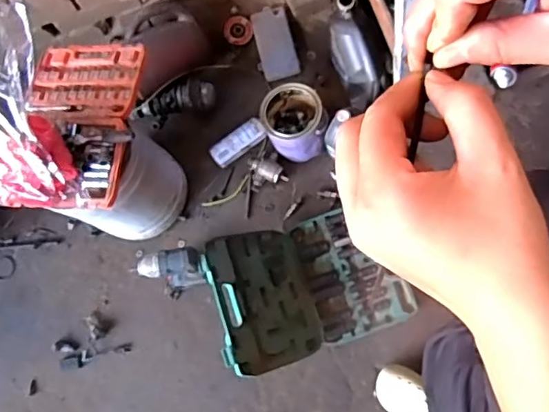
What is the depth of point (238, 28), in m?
1.570
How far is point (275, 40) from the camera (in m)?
1.519
